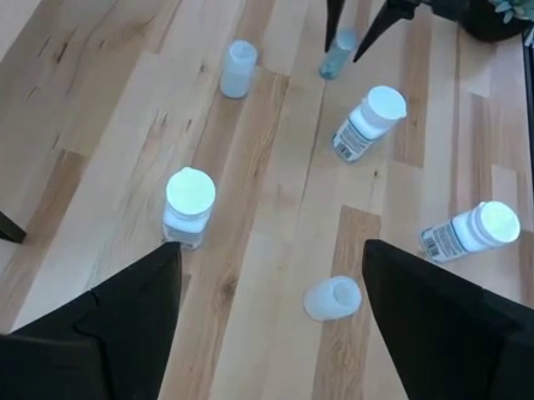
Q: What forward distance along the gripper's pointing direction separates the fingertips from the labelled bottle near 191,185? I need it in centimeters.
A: It's 19.3 cm.
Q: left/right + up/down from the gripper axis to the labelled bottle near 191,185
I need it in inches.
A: In the gripper's frame, pointing the fingers straight at the labelled bottle near 191,185 calls for a shift of 1.8 in to the left and 1.7 in down.
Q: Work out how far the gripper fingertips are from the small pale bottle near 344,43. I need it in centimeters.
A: Something like 38.7 cm.
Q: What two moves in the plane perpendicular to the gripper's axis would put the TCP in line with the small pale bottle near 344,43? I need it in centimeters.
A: It's 10.8 cm to the right and 6.3 cm up in the gripper's frame.
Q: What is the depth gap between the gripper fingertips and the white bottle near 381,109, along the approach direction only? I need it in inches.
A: Close to 10.9 in.
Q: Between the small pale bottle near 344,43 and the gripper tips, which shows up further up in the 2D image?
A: In the 2D image, the small pale bottle near 344,43 appears further up.
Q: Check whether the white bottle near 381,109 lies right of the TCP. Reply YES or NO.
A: YES
